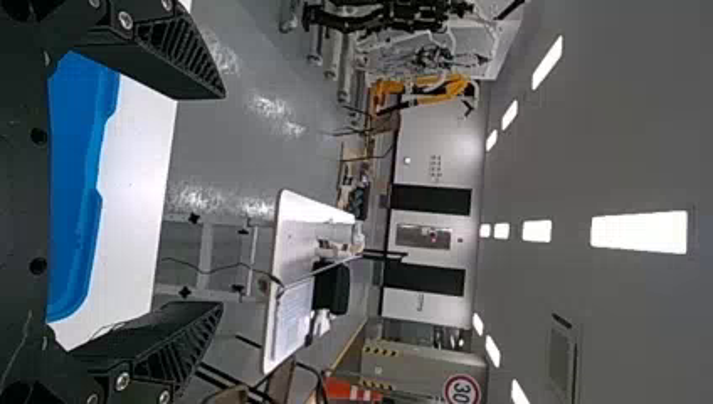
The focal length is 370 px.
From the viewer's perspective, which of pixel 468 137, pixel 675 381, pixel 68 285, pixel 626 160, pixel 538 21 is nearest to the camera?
pixel 68 285

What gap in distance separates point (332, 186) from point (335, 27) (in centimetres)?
190.2

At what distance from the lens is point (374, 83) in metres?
6.253

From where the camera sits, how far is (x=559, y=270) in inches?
160.92

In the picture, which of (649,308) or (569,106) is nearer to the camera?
(649,308)

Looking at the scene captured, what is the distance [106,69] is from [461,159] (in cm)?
798.3

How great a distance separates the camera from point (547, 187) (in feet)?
15.417

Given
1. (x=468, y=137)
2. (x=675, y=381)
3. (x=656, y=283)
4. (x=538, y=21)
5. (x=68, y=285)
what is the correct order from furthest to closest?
1. (x=468, y=137)
2. (x=538, y=21)
3. (x=656, y=283)
4. (x=675, y=381)
5. (x=68, y=285)

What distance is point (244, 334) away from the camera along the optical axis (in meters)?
2.497

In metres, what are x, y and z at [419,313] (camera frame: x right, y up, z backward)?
(1.436, -2.604, -8.347)

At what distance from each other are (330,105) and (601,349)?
3454 mm

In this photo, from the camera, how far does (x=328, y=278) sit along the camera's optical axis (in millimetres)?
1537

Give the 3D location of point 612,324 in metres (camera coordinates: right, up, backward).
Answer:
(2.042, -0.986, -2.876)

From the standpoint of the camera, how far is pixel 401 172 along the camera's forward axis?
812.5 cm

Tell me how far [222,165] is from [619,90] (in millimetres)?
3318

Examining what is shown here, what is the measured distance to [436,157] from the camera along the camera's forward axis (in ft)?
26.206

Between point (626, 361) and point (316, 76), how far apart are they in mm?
3477

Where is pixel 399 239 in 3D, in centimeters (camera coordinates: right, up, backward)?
(94.7, -87.8, -815.2)

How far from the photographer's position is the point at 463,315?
8179mm

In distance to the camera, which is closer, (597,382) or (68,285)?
(68,285)

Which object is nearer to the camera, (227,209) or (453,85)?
(227,209)

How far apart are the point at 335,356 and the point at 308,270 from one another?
15.667 ft

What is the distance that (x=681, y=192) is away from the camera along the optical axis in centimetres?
225.1
